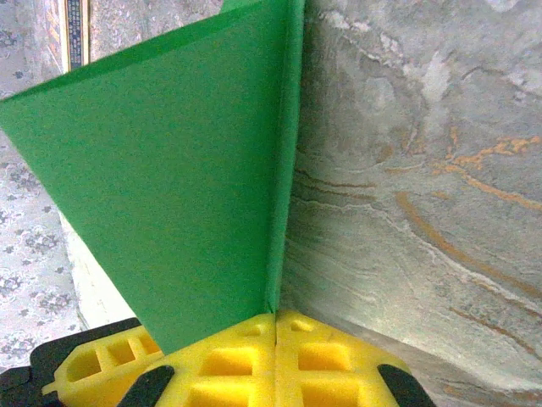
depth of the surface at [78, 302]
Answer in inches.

23.6 in, roughly.

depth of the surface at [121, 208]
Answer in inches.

2.8 in, roughly.

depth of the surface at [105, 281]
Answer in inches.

14.9 in, roughly.

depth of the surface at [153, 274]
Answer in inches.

3.2 in, roughly.

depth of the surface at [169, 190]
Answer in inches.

2.9 in, roughly.

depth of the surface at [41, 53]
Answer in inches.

16.3 in, roughly.

